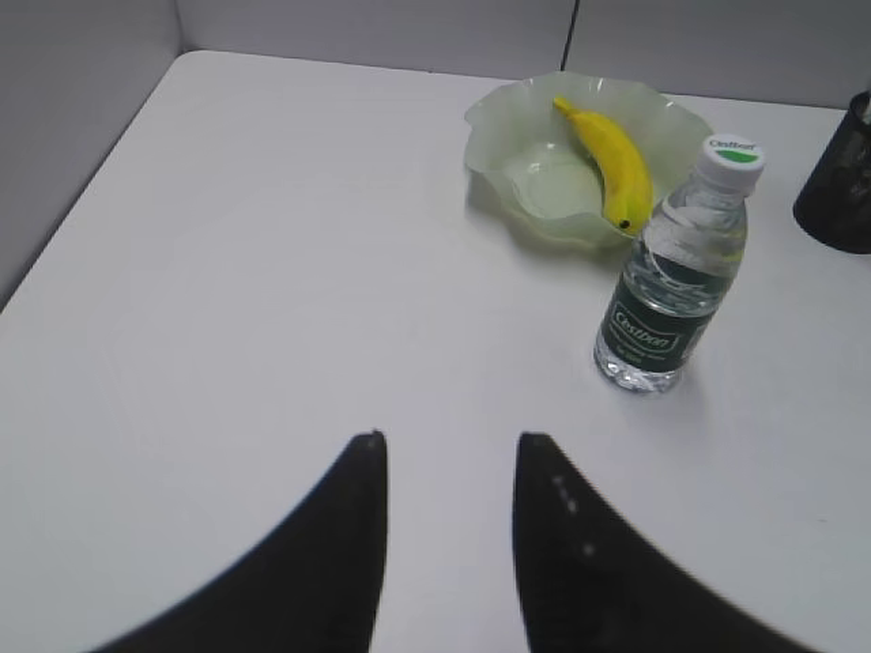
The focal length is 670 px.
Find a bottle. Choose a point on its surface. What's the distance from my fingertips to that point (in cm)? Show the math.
Where the fingertips would meet: pixel (451, 497), depth: about 12.0 cm
Bottle: pixel (672, 272), depth: about 36.4 cm
Ahead = object depth - fingertip depth = 36.4 - 12.0 = 24.4 cm
Right of the fingertips: about 12.6 cm
Down from the fingertips: about -5.0 cm
Straight-line distance = sqrt(ahead^2 + right^2 + down^2) = sqrt(24.4^2 + 12.6^2 + (-5.0)^2) = 27.9 cm
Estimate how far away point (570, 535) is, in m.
0.083
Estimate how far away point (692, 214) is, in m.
0.345
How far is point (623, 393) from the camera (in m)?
0.437
